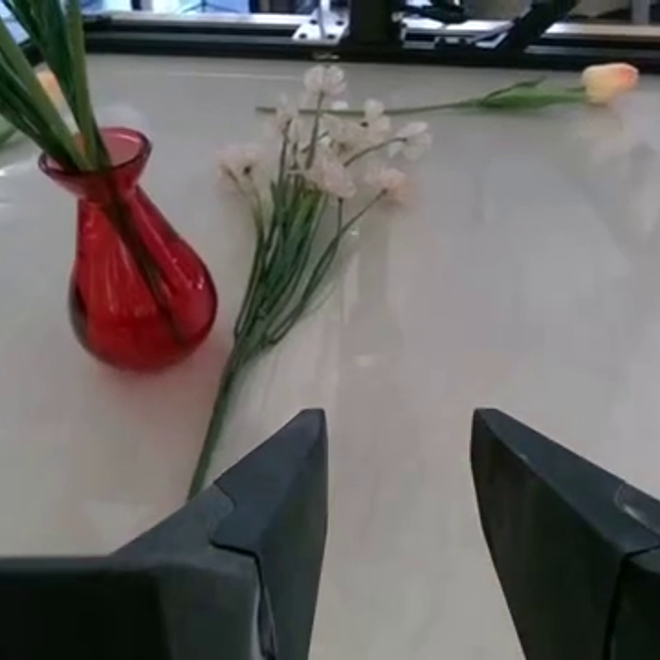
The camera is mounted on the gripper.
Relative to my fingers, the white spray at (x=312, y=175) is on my left.
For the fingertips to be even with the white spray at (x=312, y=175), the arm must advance 287 mm.
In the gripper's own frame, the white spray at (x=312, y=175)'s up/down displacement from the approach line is 23 mm up.
